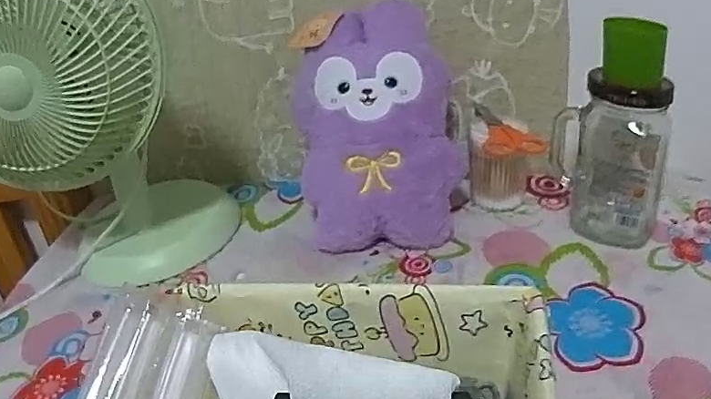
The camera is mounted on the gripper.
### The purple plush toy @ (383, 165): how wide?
The purple plush toy @ (383, 165): about 12.0 centimeters.

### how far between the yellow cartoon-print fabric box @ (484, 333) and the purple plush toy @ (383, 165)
It's about 20.6 centimeters.

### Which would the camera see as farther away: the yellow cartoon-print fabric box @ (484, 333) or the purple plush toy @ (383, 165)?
The purple plush toy is more distant.

